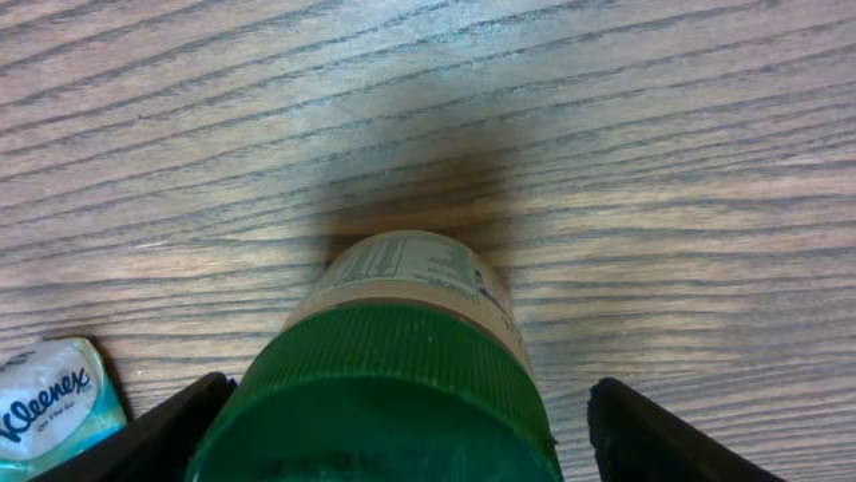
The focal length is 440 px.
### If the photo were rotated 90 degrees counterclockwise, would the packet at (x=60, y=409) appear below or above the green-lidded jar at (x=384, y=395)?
below

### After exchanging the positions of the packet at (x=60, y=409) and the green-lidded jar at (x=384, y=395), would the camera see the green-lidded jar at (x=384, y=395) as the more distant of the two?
yes

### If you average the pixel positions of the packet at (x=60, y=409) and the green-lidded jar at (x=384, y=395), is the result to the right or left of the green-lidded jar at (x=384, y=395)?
left

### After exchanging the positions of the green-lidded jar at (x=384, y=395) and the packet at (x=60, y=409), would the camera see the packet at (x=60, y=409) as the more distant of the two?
no

